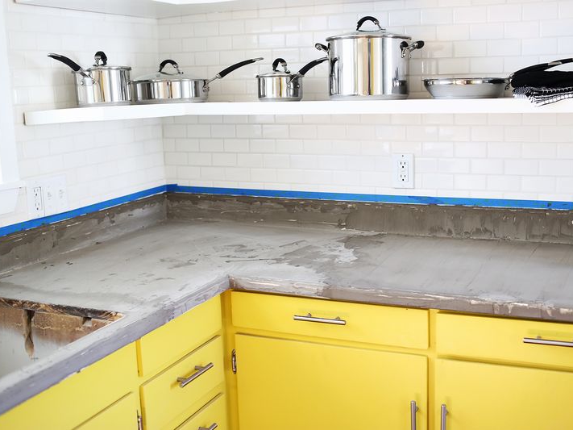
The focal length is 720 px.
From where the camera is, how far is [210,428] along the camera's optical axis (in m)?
2.32

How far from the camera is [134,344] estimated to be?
1954 millimetres

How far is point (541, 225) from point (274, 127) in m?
1.10

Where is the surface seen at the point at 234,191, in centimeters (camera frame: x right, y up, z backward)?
(-22, 10, -308)

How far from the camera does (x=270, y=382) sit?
92.8 inches

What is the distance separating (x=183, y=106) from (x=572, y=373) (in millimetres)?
1644

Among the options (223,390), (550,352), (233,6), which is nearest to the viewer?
(550,352)

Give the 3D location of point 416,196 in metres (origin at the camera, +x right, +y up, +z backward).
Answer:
(0.50, 0.07, -2.76)

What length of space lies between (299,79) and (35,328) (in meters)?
1.28

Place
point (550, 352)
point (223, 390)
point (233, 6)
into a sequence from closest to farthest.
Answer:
1. point (550, 352)
2. point (223, 390)
3. point (233, 6)

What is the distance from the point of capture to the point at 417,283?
216cm

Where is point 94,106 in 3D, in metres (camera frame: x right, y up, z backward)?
(-0.67, 0.37, -2.53)

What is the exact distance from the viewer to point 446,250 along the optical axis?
2546mm

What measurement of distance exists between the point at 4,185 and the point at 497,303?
154 cm

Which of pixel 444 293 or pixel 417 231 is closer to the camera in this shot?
pixel 444 293

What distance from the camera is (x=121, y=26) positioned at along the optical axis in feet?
9.53

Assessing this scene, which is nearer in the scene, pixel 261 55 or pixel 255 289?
pixel 255 289

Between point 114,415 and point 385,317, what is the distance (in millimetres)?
820

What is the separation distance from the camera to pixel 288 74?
267cm

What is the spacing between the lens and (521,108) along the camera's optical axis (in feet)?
7.43

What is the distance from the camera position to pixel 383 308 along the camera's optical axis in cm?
215

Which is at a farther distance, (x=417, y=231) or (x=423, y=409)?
(x=417, y=231)

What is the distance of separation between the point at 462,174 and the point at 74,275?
142 centimetres
